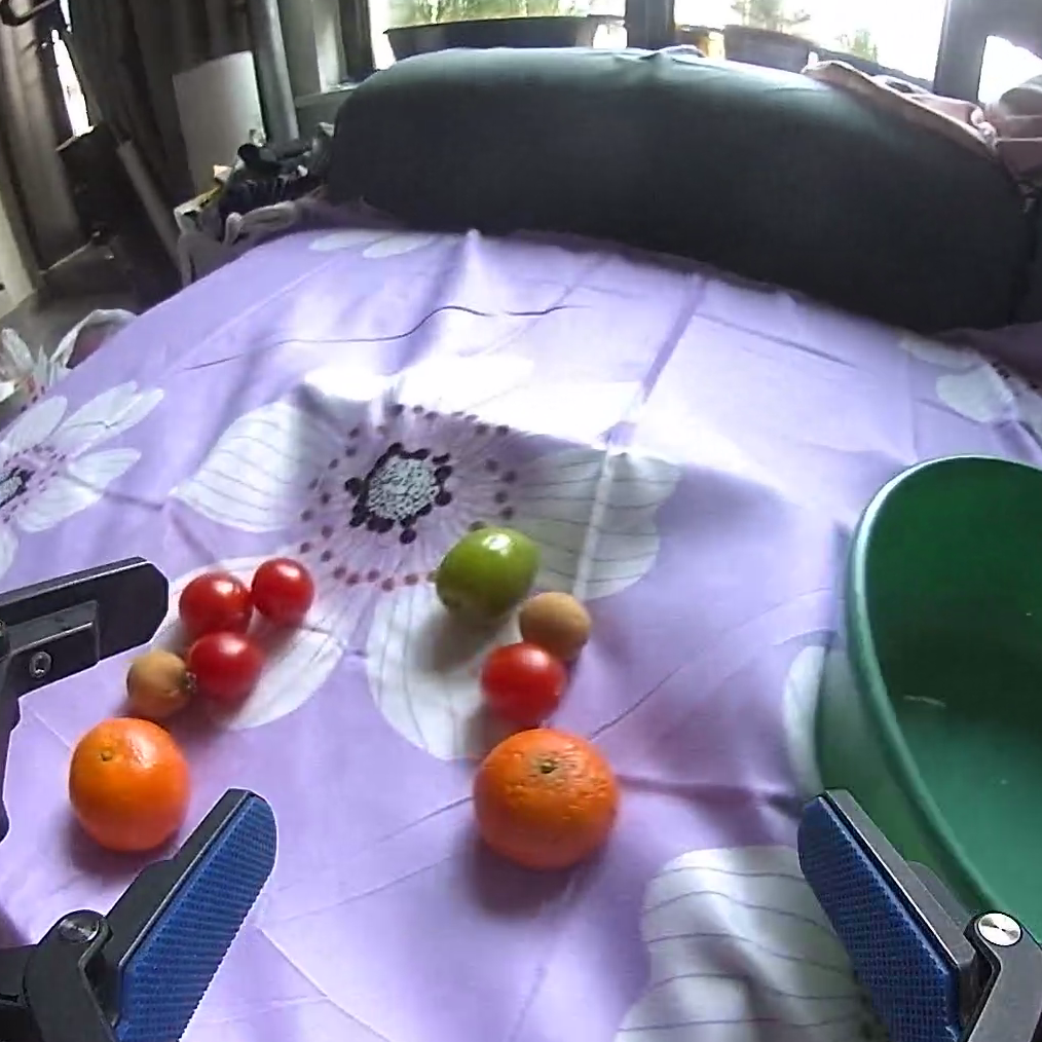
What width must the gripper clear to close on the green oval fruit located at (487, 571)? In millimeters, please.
Probably around 40 millimeters.
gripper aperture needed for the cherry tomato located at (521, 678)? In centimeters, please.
2.7 centimeters
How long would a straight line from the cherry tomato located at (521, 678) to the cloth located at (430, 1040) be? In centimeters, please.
Just about 11.5 centimeters.
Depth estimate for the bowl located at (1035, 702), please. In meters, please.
0.205 meters, roughly.
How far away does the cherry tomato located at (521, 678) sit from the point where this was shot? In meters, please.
Close to 0.205 meters.
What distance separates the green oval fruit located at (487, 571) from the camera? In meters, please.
0.228 meters.
